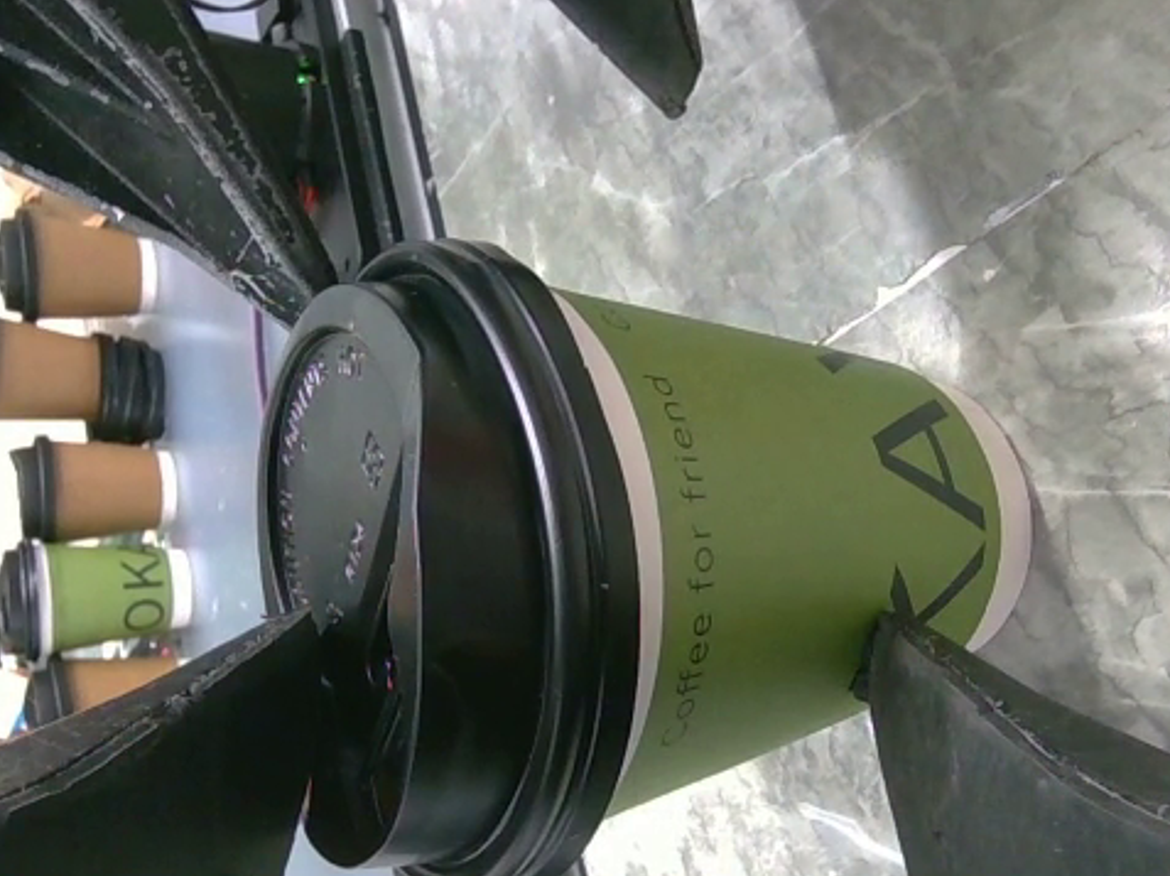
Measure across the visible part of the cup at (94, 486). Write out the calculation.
Actual size ≈ 7.1 cm
Endpoints: (94, 442), (94, 536)
Size in pixels = 536 - 442 = 94 px
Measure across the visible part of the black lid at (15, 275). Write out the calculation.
Actual size ≈ 6.9 cm
Endpoints: (15, 217), (15, 310)
Size in pixels = 310 - 217 = 93 px
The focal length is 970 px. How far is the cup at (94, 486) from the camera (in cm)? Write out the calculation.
Depth = focal length * actual size / size in pixels = 970 * 7.1 / 94 = 73.3 cm
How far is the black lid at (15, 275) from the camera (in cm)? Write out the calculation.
Depth = focal length * actual size / size in pixels = 970 * 6.9 / 93 = 72.0 cm
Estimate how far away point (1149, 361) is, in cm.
15.8
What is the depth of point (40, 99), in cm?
14.1
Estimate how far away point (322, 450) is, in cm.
13.7
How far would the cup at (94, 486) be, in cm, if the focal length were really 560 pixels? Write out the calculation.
Depth = focal length * actual size / size in pixels = 560 * 7.1 / 94 = 42.3 cm
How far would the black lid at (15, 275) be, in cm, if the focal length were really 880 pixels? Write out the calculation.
Depth = focal length * actual size / size in pixels = 880 * 6.9 / 93 = 65.3 cm
